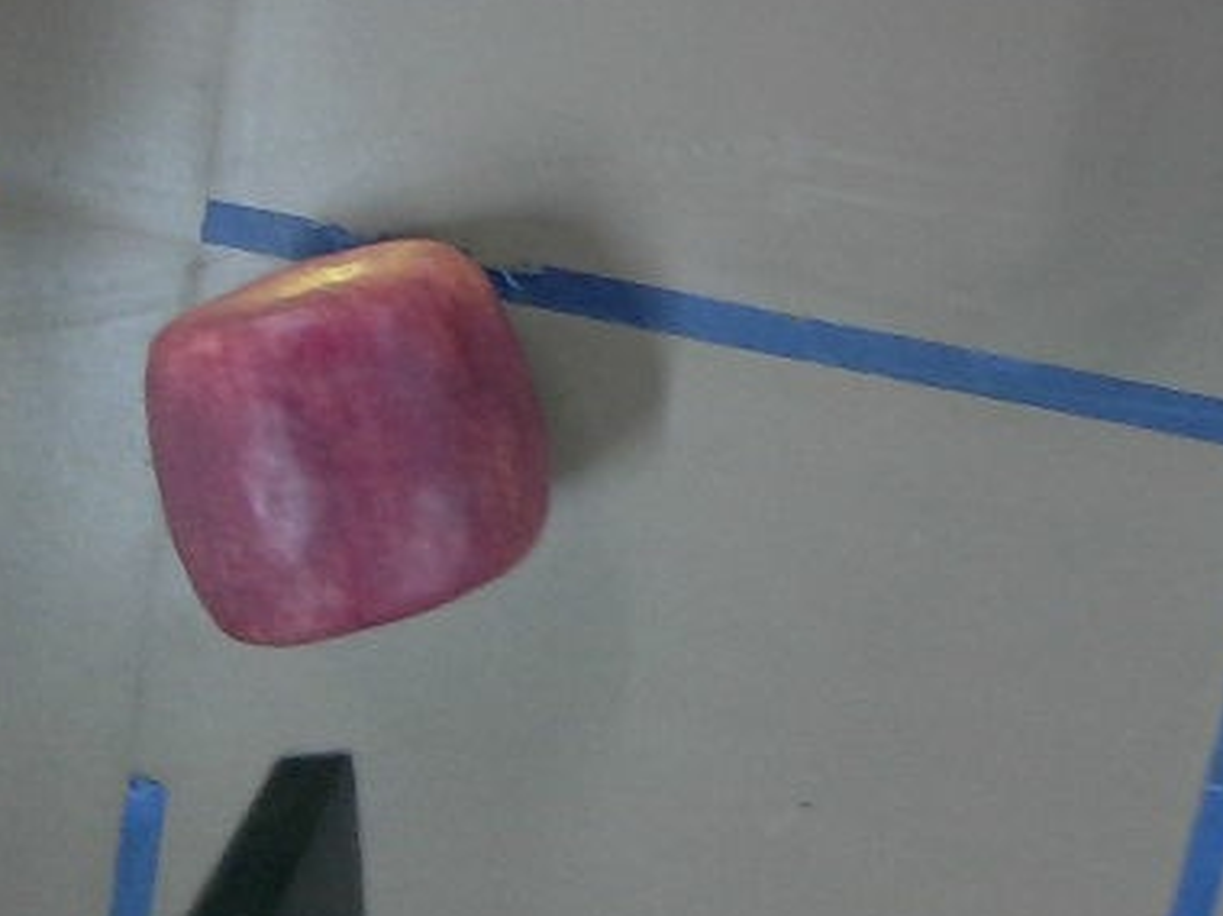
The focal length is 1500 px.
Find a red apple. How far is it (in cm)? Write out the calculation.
Location: (346, 424)
Endpoints: (163, 494), (529, 389)
Apparent size = √((529 - 163)² + (494 - 389)²) = 381 px
True size ≈ 7.3 cm
Depth = focal length · true size / apparent size = 1500 · 7.3 / 381 = 28.7 cm
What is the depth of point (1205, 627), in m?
0.334
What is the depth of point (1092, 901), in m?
0.348
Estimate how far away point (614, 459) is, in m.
0.335
